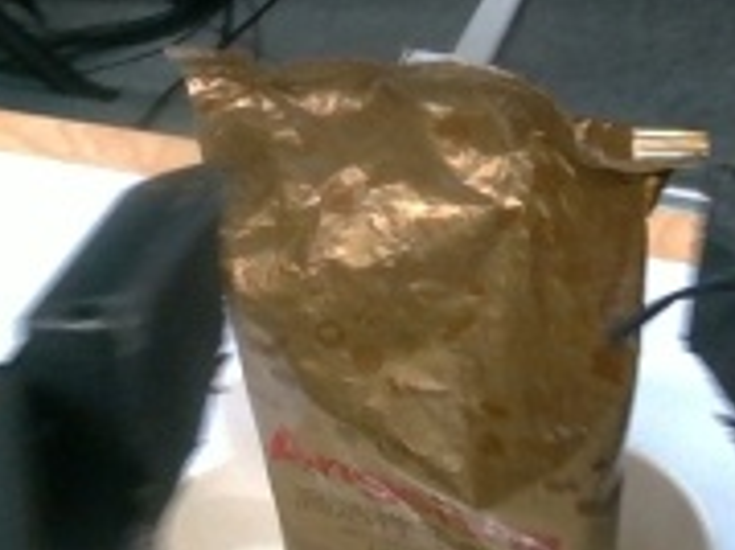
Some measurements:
closer: the spot at pixel (351, 539) or the spot at pixel (535, 478) ... The spot at pixel (535, 478)
measured distance the spot at pixel (535, 478) to the spot at pixel (634, 92) ... 53.2 in
the spot at pixel (634, 92) depth value ... 55.7 in
the spot at pixel (342, 498) distance to camera ... 7.5 in
the spot at pixel (408, 391) depth ... 6.5 in
the spot at pixel (691, 34) distance from the spot at pixel (342, 498) ... 59.2 in
